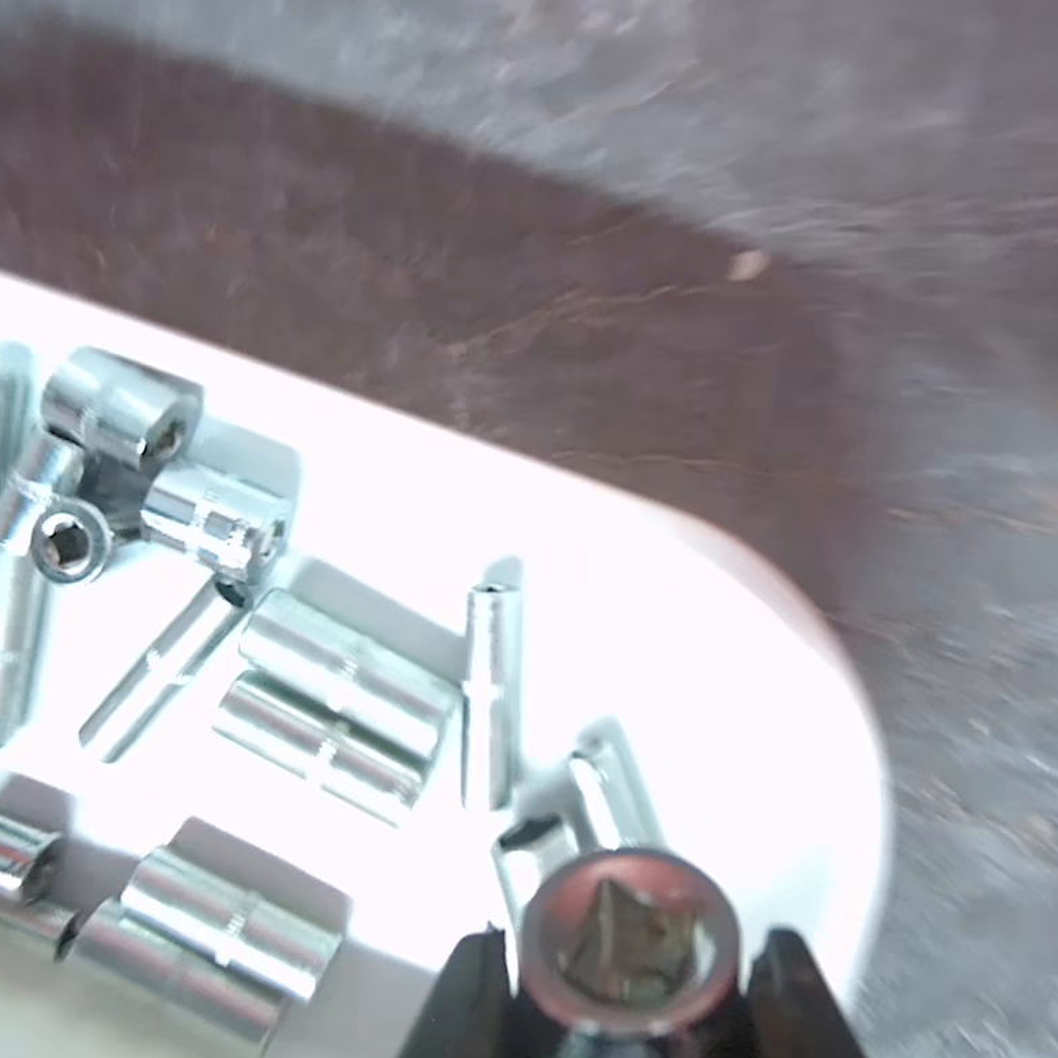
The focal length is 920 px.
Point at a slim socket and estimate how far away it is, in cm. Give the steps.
Location: (300, 646)
Endpoints: (252, 620), (444, 726)
Apparent size = sqrt((444 - 252)^2 + (726 - 620)^2) = 219 px
Actual size: about 4.8 cm
Distance from the camera = focal length * actual size / apparent size = 920 * 4.8 / 219 = 20.2 cm
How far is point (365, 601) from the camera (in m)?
0.213
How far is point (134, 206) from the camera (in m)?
0.214
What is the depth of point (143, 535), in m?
0.212
